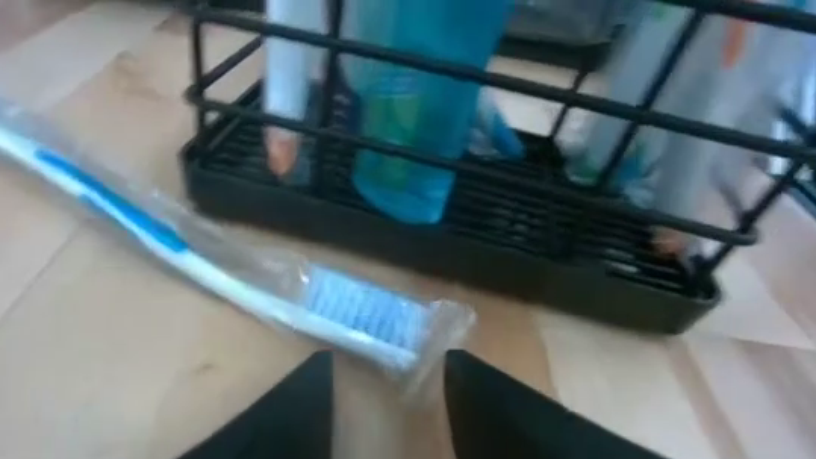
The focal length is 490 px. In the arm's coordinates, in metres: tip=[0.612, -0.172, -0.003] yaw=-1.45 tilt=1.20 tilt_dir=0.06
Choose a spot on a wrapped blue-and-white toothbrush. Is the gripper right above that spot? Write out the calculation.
Wrapped blue-and-white toothbrush: pixel (186, 250)
Where the gripper would land: (393, 362)
Gap right in the picture ≈ -0.051 m
Gap up in the picture ≈ 0.026 m
Picture right, in the arm's axes = (cos(yaw), sin(yaw)) = (cos(-1.45), sin(-1.45)) = (0.121, -0.993)
Picture up, in the arm's axes = (-sin(yaw), cos(yaw)) = (0.993, 0.121)
Move = gap right × picture right + gap up × picture up = -0.051 × (0.121, -0.993) + 0.026 × (0.993, 0.121) = (0.020, 0.054) m
Target = tip + move = (0.612, -0.172) + (0.020, 0.054) = (0.632, -0.118) m
Distance to move = √(0.020² + 0.054²) = 0.058 m
Lined up (within 0.02 m)? 0.058 ≥ 0.02, so no
